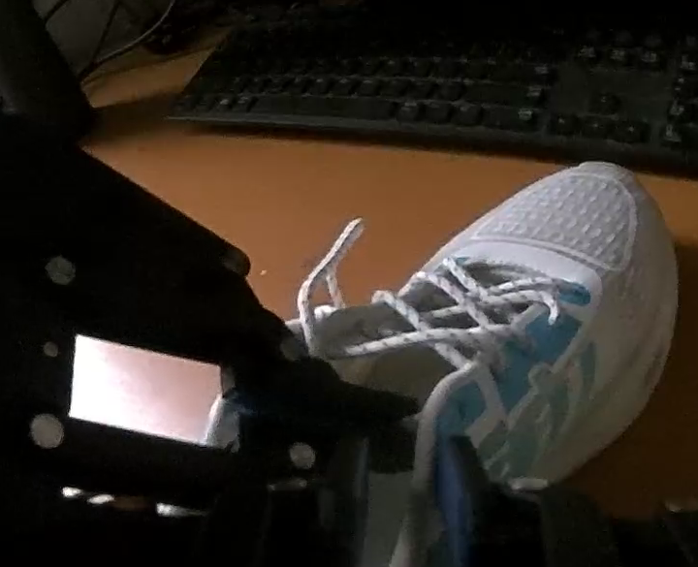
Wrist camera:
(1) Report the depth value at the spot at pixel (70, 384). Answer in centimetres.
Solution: 14.3 cm.
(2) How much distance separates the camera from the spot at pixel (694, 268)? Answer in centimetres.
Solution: 29.8 cm.
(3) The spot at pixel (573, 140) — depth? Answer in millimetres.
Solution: 358 mm.
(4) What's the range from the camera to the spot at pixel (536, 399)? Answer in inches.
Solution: 8.0 in.
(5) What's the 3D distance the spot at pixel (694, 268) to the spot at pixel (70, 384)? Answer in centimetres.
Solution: 26.4 cm.
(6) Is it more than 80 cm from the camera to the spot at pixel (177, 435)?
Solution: Nope.
